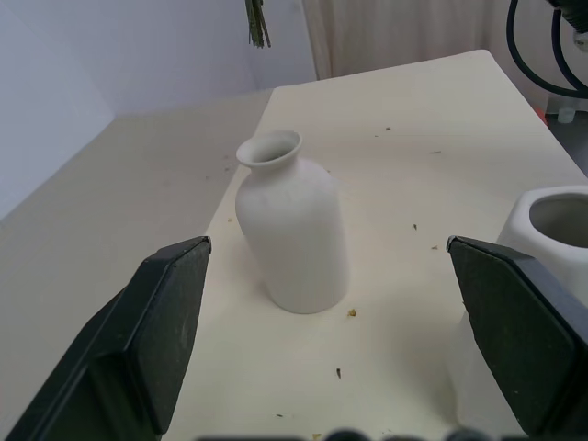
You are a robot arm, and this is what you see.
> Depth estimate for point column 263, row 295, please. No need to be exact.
~13 inches
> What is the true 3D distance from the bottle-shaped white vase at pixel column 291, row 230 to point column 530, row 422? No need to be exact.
~7 inches
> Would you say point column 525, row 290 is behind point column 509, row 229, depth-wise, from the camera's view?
no
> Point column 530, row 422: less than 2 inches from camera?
no
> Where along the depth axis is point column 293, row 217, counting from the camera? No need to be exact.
~10 inches
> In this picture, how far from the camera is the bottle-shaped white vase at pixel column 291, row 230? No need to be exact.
~10 inches
